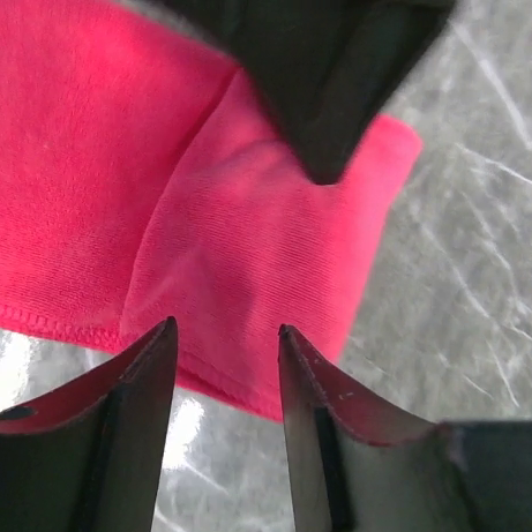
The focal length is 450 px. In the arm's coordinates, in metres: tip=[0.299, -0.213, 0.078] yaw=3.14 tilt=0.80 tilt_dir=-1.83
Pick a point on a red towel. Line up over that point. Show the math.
Red towel: at (89, 179)
Going straight down, the gripper lands at: (212, 315)
Offset right in the image: about -0.048 m
Offset up in the image: about 0.055 m
Image right, in the arm's axes = (cos(yaw), sin(yaw)) = (cos(3.14), sin(3.14)) = (-1.000, 0.002)
Image up, in the arm's axes = (-sin(yaw), cos(yaw)) = (-0.002, -1.000)
Move = offset right * image right + offset up * image up = -0.048 * (-1.000, 0.002) + 0.055 * (-0.002, -1.000) = (0.048, -0.055) m
New position = tip + move = (0.299, -0.213) + (0.048, -0.055) = (0.347, -0.268) m
Distance to move = sqrt(0.048^2 + (-0.055)^2) = 0.073 m
Lined up already (within 0.02 m)? 0.073 >= 0.02, so no
